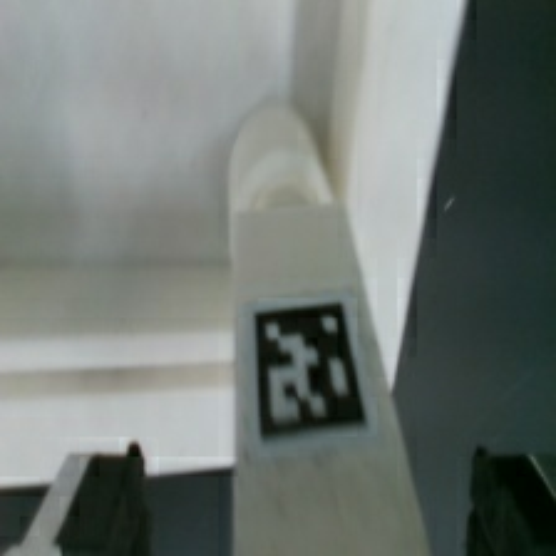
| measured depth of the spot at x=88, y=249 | 14 centimetres |
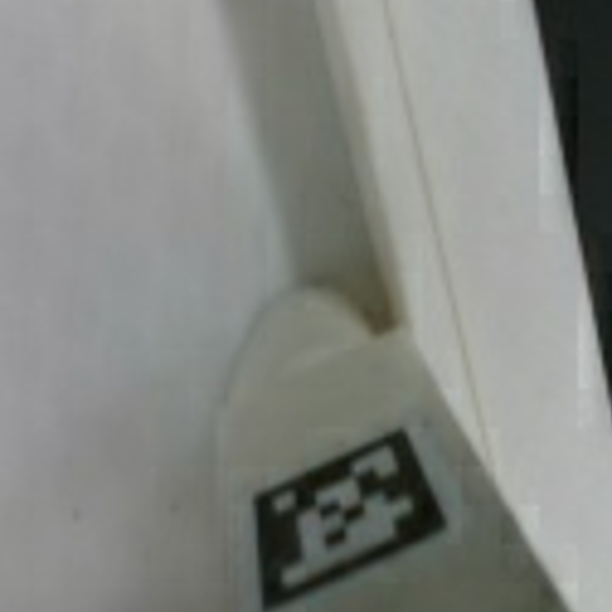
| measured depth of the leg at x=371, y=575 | 8 centimetres |
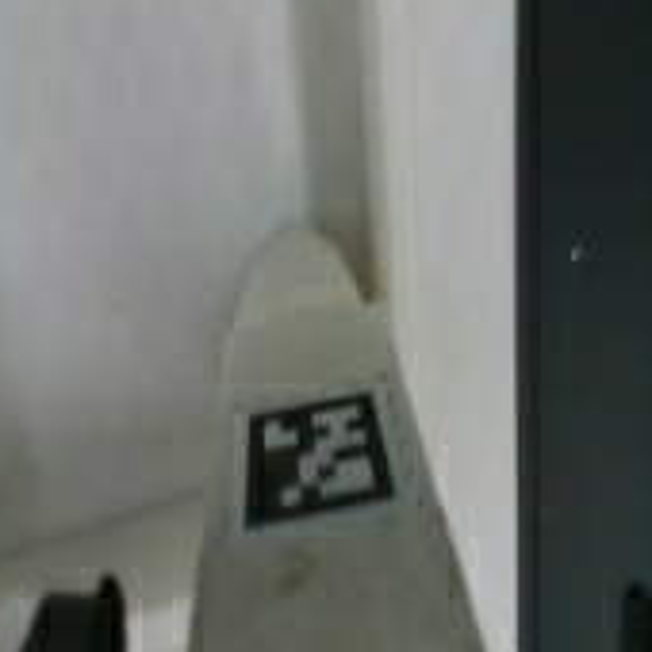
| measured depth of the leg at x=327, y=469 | 9 centimetres |
